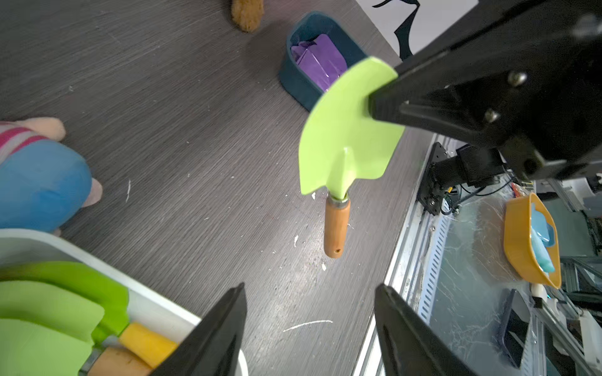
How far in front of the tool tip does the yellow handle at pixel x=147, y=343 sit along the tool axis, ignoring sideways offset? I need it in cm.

The forward distance from the fingertips along the tool axis to the yellow handle at pixel x=147, y=343 is 4.3 cm.

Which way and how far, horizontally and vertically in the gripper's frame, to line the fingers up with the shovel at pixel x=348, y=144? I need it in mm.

Aligning the claw with the shovel at pixel x=348, y=144 in the tool frame takes 26 mm to the right and 47 mm up.

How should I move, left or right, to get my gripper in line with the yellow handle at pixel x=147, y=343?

The lateral correction needed for the yellow handle at pixel x=147, y=343 is to the left.

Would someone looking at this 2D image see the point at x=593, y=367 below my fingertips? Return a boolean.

True.

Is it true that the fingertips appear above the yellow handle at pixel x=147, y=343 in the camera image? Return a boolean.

True.

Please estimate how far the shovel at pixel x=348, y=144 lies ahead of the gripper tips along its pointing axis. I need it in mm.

To be level with the shovel at pixel x=348, y=144, the gripper must still advance 66 mm.

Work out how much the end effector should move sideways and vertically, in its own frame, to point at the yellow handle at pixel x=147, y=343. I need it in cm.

To center the yellow handle at pixel x=147, y=343 on the tool axis, the gripper moves 14.1 cm to the left and 11.6 cm down.

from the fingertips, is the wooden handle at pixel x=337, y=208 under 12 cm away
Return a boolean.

True

